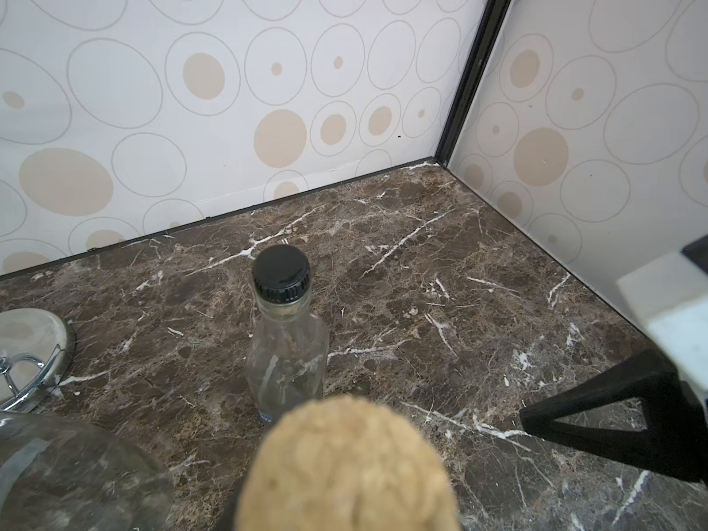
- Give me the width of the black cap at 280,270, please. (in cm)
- 2.8cm
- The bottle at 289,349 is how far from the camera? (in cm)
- 18.0cm
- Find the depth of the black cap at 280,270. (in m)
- 0.145m
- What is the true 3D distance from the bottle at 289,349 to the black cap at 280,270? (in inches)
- 2.3in
